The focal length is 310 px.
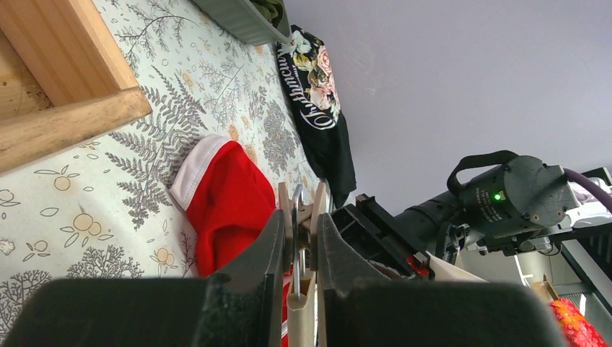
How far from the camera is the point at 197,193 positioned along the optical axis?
254 millimetres

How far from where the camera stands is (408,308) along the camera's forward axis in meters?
0.032

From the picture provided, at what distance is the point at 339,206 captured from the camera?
0.716m

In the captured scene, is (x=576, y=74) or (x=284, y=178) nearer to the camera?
(x=284, y=178)

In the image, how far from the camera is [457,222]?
0.283m

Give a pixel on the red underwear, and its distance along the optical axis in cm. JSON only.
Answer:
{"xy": [226, 201], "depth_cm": 25.5}

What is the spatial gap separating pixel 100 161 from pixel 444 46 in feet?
2.299

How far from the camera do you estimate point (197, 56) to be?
1.123 feet

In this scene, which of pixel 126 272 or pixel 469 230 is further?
pixel 469 230

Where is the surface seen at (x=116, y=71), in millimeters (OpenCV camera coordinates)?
(-99, -54, 159)

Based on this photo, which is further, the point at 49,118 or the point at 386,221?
the point at 386,221

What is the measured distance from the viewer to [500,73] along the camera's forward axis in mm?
690

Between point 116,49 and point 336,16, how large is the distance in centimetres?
59.0

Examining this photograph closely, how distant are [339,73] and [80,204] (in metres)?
0.639

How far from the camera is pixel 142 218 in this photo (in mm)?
216

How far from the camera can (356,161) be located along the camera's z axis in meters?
0.852

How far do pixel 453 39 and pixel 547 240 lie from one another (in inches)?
20.09

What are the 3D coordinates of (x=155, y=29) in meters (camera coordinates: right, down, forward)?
(-0.141, -0.136, 0.286)
